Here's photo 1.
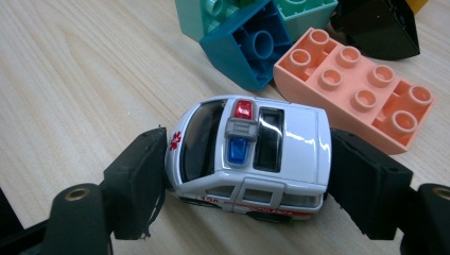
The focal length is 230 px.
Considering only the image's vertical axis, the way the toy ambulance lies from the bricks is down.
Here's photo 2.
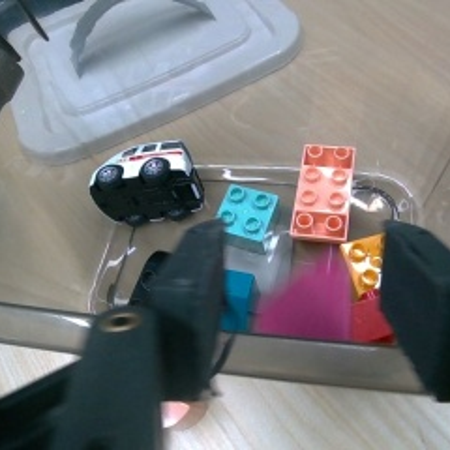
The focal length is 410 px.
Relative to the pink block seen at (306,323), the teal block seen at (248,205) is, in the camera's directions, 3 cm left, 6 cm up and 4 cm forward.
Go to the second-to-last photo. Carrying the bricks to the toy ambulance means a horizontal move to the left in the frame.
